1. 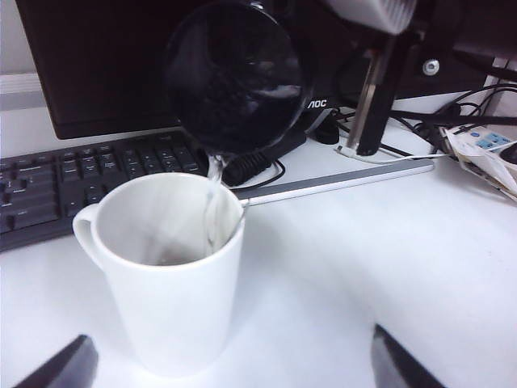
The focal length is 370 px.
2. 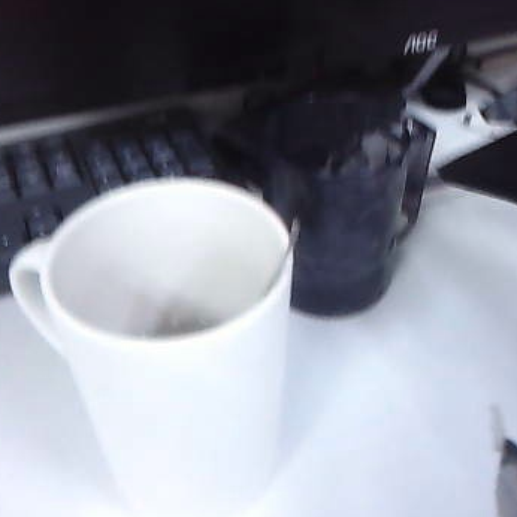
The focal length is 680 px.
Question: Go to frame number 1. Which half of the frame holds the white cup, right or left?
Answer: left

